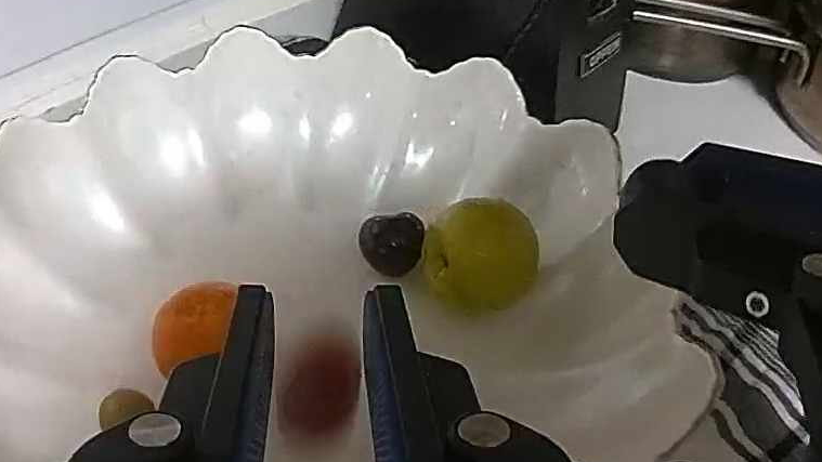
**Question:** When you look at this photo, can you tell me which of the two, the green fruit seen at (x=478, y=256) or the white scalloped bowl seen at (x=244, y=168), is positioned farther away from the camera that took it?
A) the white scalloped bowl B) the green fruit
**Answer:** A

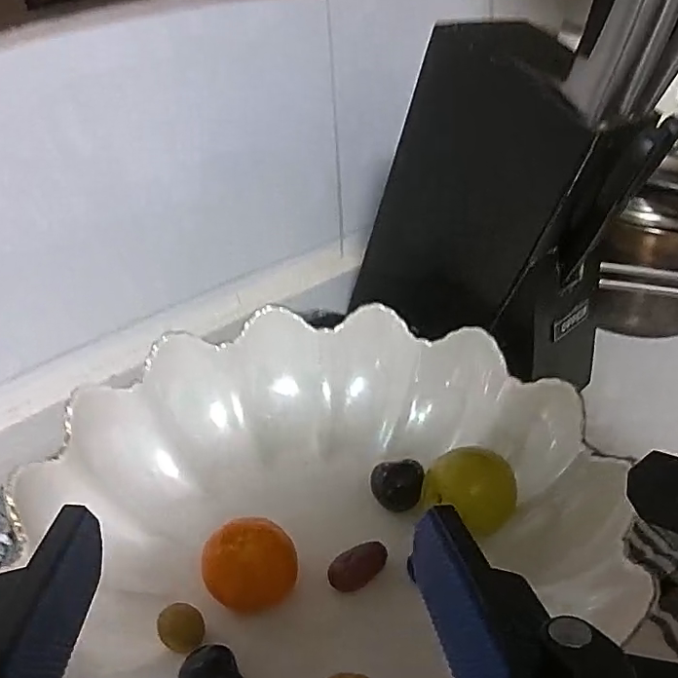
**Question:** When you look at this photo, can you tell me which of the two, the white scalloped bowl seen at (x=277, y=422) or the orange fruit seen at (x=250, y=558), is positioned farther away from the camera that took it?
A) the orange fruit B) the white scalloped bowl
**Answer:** B

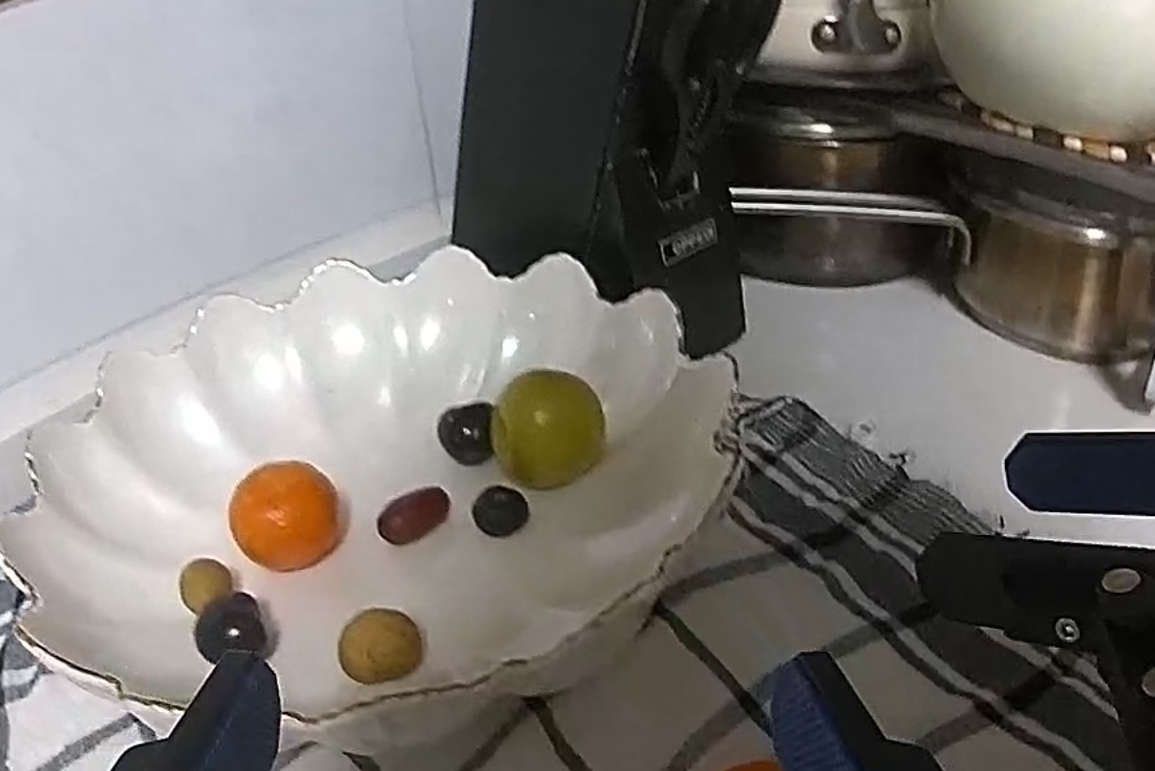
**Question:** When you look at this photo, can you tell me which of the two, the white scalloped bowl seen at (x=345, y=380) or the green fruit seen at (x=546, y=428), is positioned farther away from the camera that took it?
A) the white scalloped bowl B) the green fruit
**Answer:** A

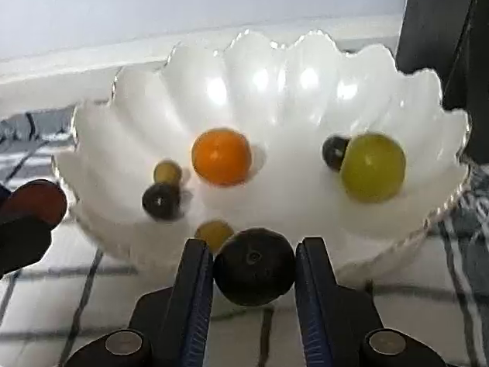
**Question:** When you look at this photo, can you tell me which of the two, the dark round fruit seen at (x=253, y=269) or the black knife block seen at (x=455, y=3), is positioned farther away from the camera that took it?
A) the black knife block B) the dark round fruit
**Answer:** A

